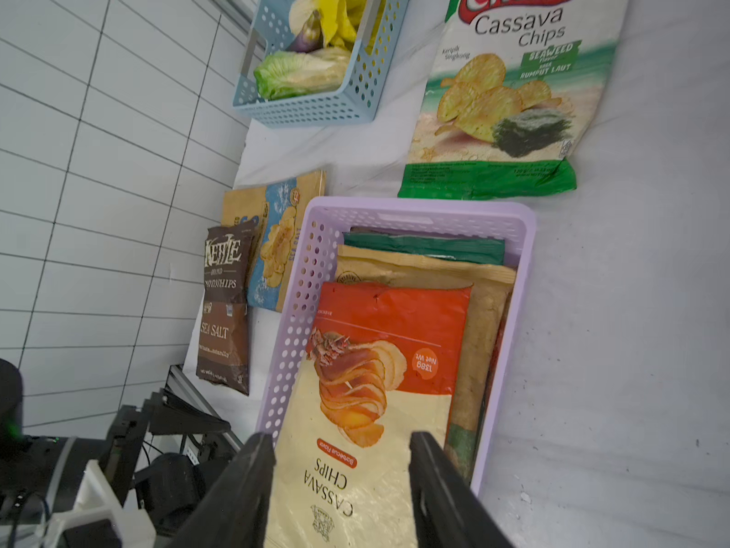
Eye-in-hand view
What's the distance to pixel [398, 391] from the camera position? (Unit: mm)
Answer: The camera is separated from pixel [398, 391] by 302 mm.
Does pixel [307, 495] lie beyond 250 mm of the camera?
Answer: yes
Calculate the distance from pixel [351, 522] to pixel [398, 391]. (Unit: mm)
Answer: Going straight from pixel [351, 522] to pixel [398, 391] covers 125 mm.
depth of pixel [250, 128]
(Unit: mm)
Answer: As far as I can tell, pixel [250, 128] is 652 mm from the camera.
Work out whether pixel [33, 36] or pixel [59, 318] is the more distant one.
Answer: Of the two, pixel [33, 36] and pixel [59, 318], the farther is pixel [59, 318].
